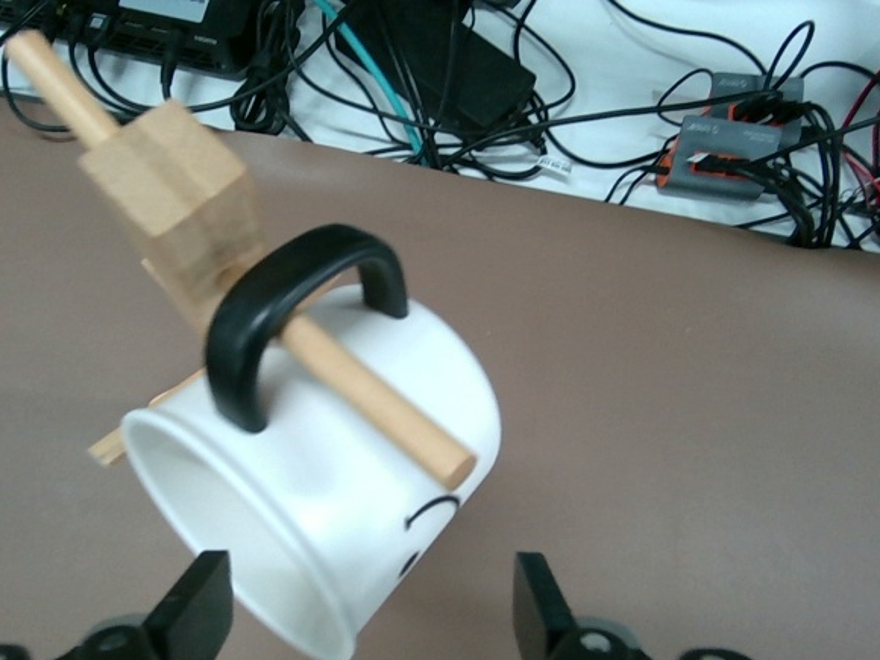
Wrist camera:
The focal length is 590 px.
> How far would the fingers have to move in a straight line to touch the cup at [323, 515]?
3.5 cm
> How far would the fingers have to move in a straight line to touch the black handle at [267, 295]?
8.8 cm
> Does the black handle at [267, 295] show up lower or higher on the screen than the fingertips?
higher
